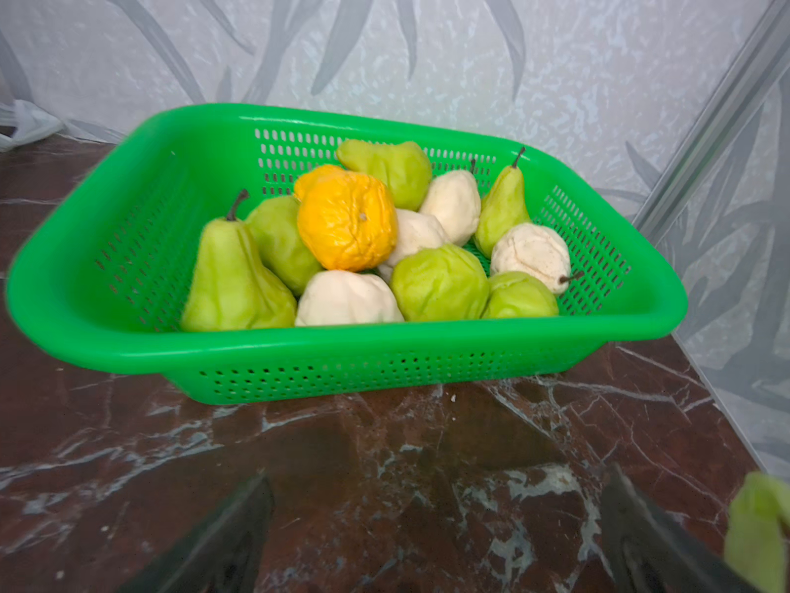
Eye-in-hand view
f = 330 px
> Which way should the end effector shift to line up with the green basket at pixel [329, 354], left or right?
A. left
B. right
A
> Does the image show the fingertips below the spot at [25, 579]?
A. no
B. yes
A
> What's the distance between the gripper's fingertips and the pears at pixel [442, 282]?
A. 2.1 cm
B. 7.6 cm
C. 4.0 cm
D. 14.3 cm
D
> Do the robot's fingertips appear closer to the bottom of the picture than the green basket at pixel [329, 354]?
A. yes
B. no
A
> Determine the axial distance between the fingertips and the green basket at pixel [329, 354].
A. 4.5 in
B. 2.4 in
B
